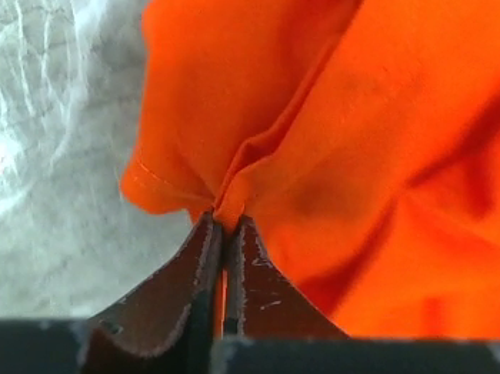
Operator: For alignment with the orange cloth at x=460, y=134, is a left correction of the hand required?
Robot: no
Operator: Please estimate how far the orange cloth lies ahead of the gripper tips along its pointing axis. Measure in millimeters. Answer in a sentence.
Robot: Along the tool axis, the orange cloth sits beyond the tool tip by 23 millimeters.
